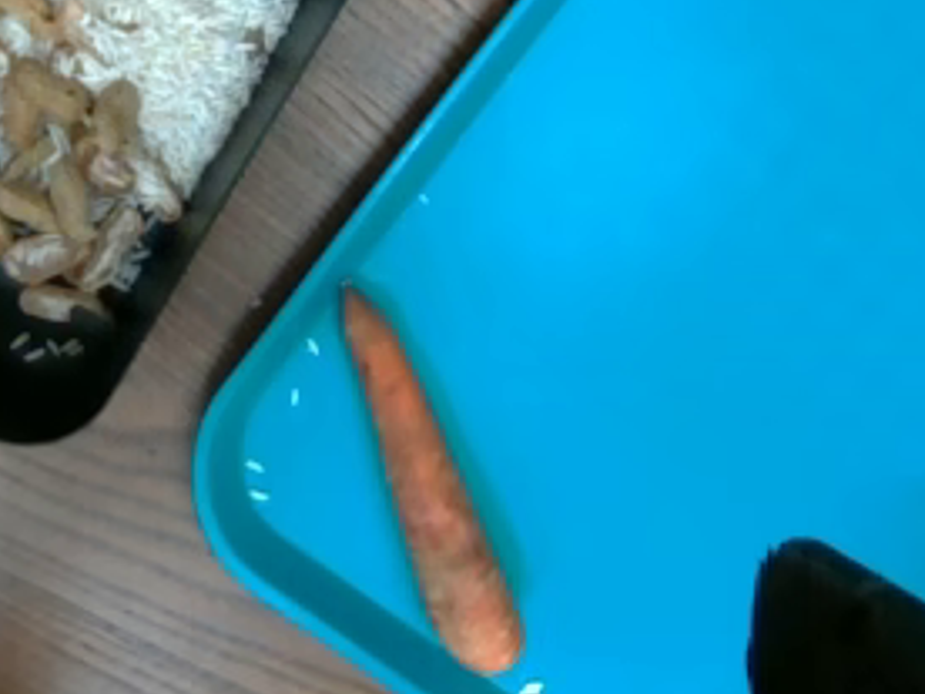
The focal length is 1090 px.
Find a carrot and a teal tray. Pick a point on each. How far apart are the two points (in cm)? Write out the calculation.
Carrot: pixel (474, 615), depth ≈ 32.3 cm
Teal tray: pixel (846, 249), depth ≈ 34.3 cm
Difference across the image ≈ 16.2 cm
Depth difference = 34.3 - 32.3 = 2.0 cm
Total distance = √(difference across the image² + depth difference²) = √(16.2² + 2.0²) = 16.3 cm
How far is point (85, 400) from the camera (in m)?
0.314
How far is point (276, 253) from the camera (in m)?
0.335
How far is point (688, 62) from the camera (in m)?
0.333
